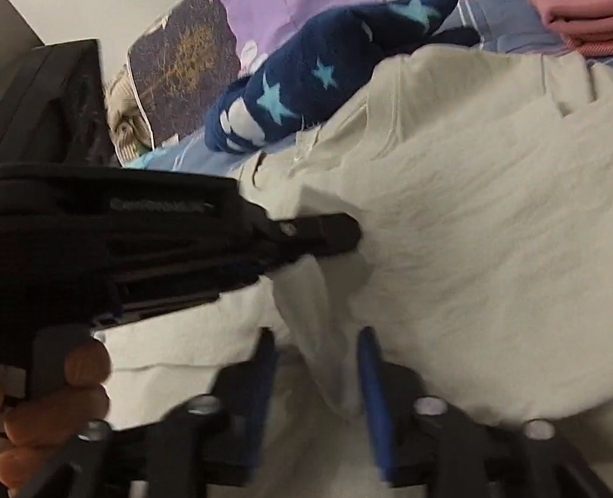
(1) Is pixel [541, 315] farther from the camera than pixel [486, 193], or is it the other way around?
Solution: Pixel [486, 193]
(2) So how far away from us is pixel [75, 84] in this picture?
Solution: 103 mm
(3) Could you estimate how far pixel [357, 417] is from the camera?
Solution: 121 mm
